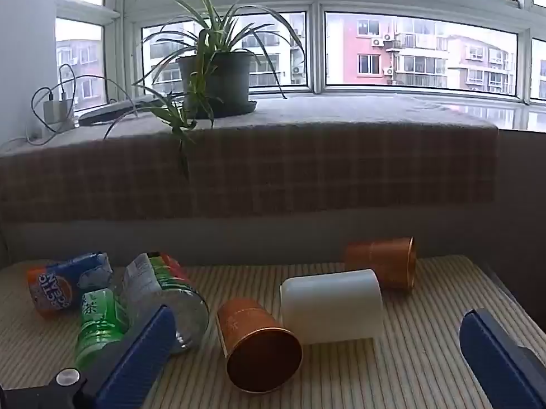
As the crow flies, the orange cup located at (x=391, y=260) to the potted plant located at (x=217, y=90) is 17 inches.
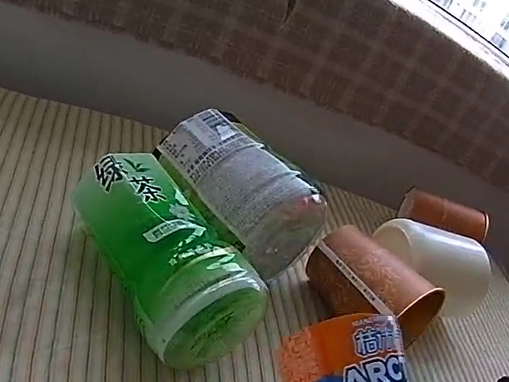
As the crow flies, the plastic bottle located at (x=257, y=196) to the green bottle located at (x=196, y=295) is 3 inches.
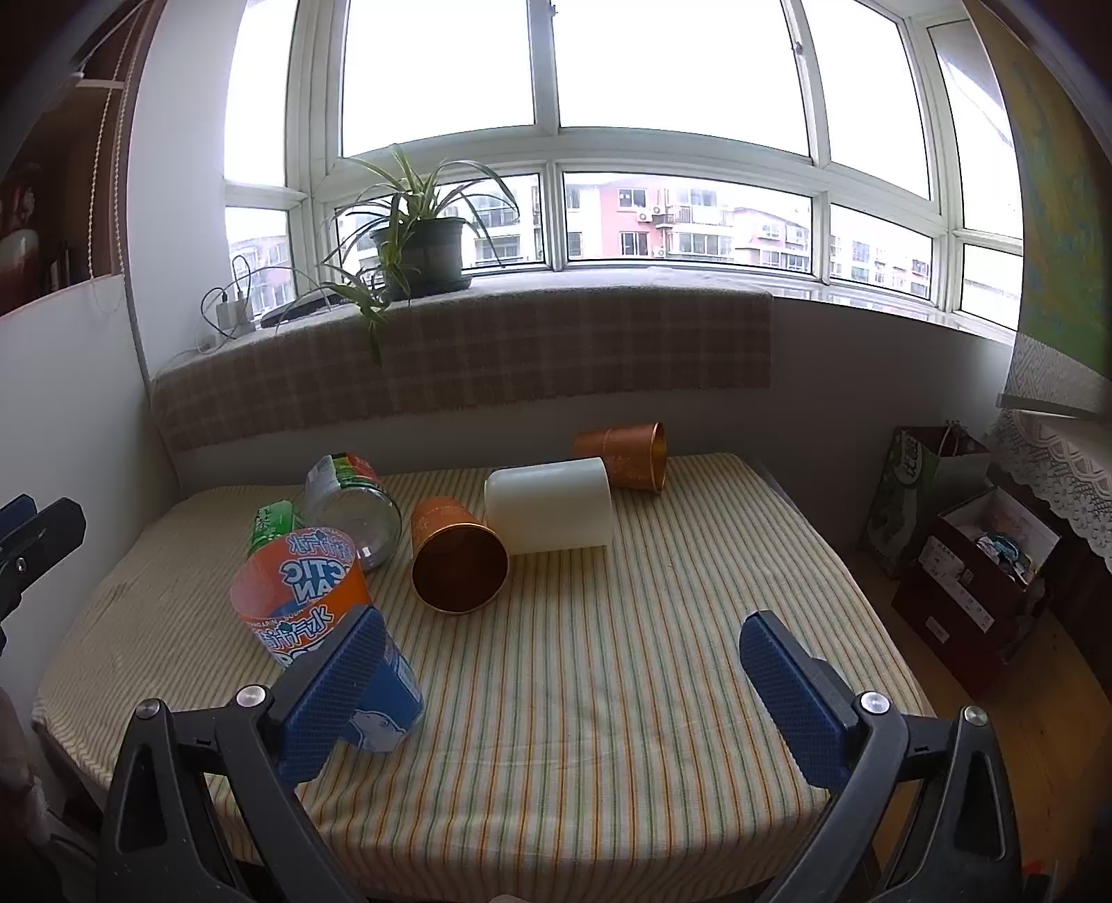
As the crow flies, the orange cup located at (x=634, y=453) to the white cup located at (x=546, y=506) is 5 inches.
